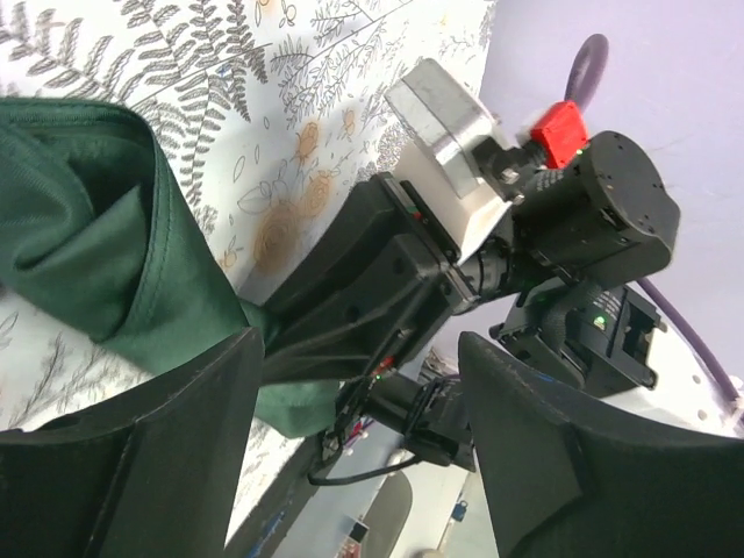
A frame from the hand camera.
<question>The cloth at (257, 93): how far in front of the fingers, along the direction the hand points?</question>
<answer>4.4 inches</answer>
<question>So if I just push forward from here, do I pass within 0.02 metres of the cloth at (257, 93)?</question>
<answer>No</answer>
